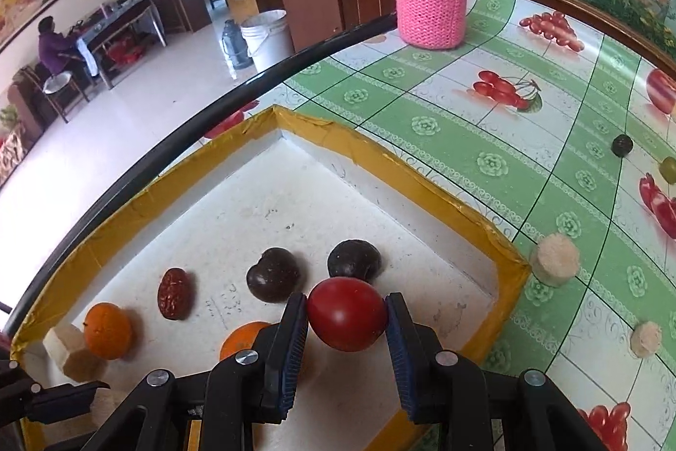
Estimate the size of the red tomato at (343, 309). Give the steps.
Real size ≈ 3.1 cm
Endpoints: (318, 284), (374, 341)
Size in pixels = √((374 − 318)² + (341 − 284)²) = 80 px
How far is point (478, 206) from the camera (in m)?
0.167
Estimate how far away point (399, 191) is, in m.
0.145
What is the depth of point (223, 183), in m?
0.197
